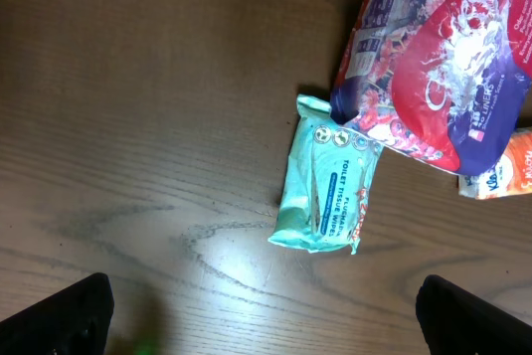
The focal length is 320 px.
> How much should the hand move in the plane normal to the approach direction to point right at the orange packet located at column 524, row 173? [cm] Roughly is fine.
right: 21cm / down: 4cm
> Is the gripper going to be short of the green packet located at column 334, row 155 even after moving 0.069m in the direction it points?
yes
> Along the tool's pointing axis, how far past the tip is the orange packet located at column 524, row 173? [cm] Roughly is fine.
17cm
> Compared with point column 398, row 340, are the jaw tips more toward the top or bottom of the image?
top
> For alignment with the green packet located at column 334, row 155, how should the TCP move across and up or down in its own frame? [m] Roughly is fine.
right: 0.05m / down: 0.02m
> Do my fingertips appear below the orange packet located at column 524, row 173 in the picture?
yes
